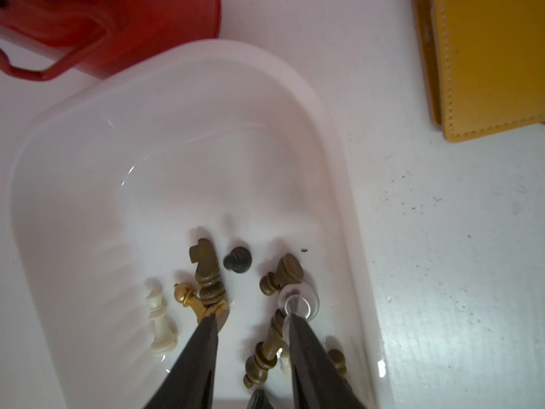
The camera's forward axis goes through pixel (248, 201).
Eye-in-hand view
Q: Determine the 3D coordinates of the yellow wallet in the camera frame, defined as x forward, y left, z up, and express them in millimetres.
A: (97, -105, 60)
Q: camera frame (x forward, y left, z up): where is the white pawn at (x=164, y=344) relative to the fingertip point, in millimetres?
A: (74, 64, -49)
